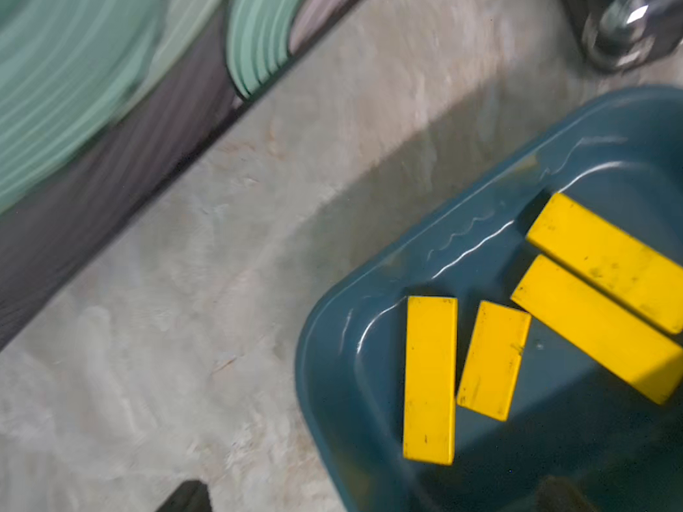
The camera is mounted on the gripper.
Is more or less of the yellow bar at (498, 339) found on the photo's left half than on its right half? Answer: less
To lose sight of the yellow bar as quickly as possible by panning, which way should the camera go, right or left? Answer: left
